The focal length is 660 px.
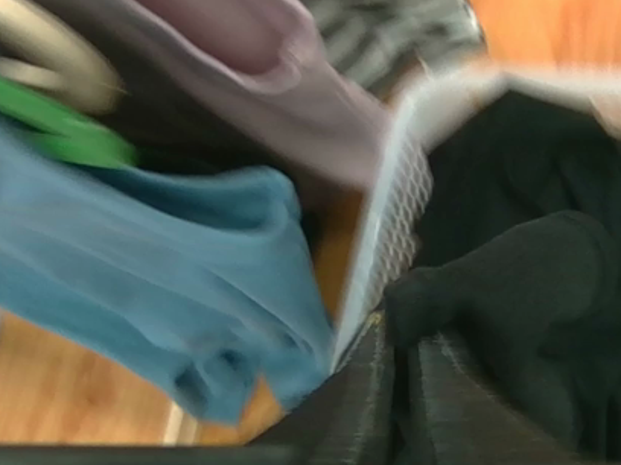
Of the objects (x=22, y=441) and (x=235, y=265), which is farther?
(x=22, y=441)

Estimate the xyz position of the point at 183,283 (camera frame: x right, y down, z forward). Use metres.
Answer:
(-0.068, 0.028, 0.378)

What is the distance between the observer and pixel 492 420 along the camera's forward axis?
0.082 metres

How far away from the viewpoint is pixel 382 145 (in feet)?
1.608

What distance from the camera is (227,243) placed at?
0.978 feet

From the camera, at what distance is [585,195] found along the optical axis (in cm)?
39.5

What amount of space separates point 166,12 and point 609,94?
0.296 metres

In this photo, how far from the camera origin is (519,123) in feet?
1.403

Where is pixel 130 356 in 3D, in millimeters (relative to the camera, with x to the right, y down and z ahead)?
(-134, 95, 521)

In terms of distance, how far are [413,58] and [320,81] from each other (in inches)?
9.96

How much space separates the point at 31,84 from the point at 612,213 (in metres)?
0.322

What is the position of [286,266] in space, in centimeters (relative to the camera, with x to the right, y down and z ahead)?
(-1.1, 1.8, 34.1)

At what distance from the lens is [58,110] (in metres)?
0.182

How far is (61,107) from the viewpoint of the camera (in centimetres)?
18.5

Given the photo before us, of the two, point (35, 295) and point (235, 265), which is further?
point (35, 295)

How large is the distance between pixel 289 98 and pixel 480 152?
153 millimetres

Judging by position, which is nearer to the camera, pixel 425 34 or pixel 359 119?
pixel 359 119

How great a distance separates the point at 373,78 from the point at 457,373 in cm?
52.4

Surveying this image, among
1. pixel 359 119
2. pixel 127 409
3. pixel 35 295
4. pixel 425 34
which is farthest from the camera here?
pixel 127 409

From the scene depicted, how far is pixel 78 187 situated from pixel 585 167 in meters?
0.304

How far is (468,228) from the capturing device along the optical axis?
16.66 inches

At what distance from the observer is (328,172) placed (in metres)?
0.481

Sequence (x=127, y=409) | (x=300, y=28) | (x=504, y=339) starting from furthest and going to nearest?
(x=127, y=409), (x=300, y=28), (x=504, y=339)
